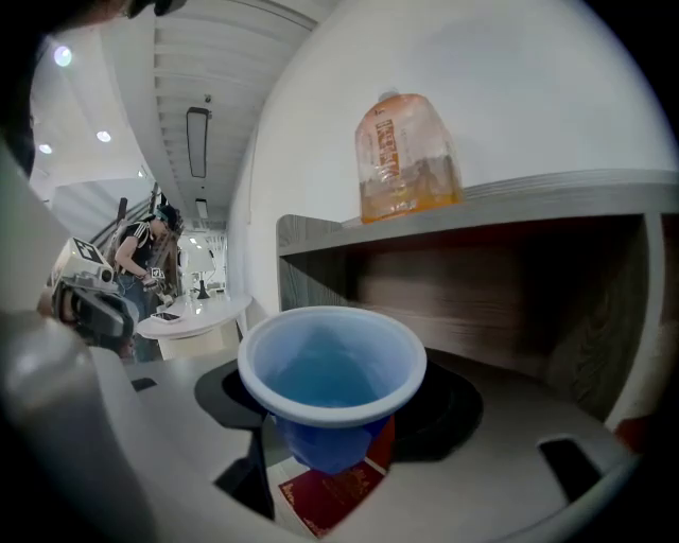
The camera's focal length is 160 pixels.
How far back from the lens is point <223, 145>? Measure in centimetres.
158.1
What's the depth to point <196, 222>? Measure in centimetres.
345.4
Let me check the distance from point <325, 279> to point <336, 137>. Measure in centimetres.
33.1
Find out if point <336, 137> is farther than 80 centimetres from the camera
No
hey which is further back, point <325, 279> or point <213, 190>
point <213, 190>
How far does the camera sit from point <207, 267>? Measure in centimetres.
98.3
